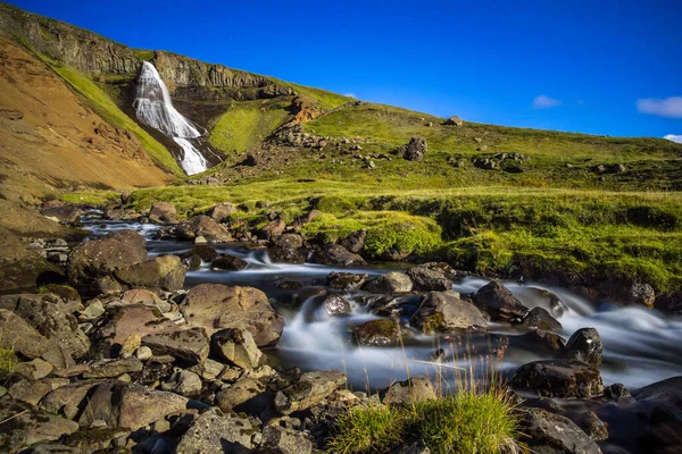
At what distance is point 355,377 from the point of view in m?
10.2

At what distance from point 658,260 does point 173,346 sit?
17928 millimetres

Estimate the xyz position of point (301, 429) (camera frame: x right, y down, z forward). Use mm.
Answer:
(-672, 3476, 6758)

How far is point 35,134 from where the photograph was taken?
67.9m

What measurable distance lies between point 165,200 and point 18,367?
4546 centimetres

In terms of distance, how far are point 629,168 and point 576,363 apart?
57501mm

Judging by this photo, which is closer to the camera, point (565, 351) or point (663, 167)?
point (565, 351)

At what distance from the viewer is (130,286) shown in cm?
1455

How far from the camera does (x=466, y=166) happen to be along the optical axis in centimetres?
6731

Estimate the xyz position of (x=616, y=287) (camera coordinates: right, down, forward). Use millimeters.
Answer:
(10967, 2420, 15695)

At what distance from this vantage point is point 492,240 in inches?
805

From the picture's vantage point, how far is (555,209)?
848 inches

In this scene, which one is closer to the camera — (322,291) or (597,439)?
(597,439)

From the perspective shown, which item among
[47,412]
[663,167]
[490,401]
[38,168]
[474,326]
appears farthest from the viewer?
[38,168]

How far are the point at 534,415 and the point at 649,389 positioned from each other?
4.73 m

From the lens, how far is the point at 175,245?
87.5 feet

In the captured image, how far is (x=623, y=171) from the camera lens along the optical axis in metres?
52.8

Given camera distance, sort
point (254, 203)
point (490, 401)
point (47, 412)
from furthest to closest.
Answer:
point (254, 203), point (47, 412), point (490, 401)

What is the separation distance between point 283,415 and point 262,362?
3111 millimetres

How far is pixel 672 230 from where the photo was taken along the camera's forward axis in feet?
59.7

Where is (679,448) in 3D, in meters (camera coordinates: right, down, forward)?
(5.70, 3.75, 6.65)

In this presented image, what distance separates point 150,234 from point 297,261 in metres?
15.4

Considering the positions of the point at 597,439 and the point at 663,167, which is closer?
the point at 597,439
